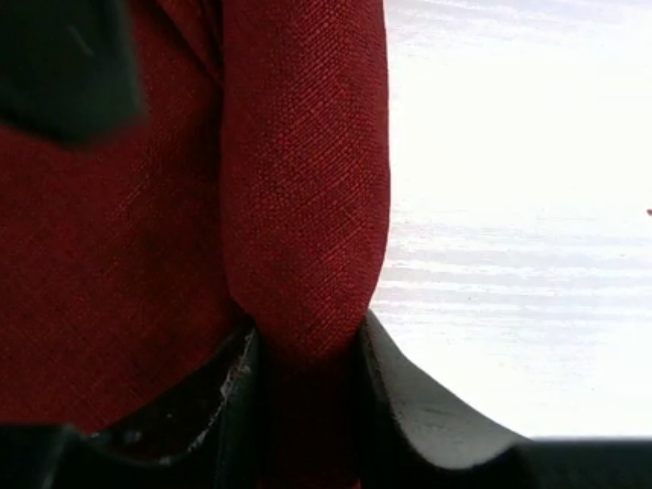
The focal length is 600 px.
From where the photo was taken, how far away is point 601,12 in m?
0.165

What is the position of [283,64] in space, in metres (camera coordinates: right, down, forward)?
(-0.009, -0.039, 0.128)

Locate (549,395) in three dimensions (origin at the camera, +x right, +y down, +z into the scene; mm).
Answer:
(63, 43, 168)

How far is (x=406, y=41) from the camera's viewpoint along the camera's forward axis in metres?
0.157

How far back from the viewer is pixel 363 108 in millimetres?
133

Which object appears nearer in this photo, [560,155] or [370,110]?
[370,110]

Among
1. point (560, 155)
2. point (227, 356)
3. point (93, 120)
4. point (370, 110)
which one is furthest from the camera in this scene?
point (560, 155)

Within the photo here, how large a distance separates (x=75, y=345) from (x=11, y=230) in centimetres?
3.2

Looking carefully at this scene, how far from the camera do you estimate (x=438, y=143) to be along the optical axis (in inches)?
6.29

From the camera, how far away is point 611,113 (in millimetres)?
167

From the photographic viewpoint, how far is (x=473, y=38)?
0.160 meters

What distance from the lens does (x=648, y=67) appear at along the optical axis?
168mm

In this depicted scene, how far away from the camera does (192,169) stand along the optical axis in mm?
146

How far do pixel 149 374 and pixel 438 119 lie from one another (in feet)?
0.327

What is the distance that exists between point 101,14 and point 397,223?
0.336 ft

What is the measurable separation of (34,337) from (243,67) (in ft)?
0.273

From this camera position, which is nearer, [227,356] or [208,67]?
[227,356]

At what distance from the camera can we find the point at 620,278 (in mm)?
170

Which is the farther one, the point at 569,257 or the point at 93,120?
the point at 569,257

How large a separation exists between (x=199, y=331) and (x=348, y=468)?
49 mm

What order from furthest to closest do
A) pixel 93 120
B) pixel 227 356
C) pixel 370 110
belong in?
1. pixel 370 110
2. pixel 227 356
3. pixel 93 120

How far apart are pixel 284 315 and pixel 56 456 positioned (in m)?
0.093

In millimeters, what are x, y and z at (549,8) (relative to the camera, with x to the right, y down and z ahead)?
(61, -64, 163)
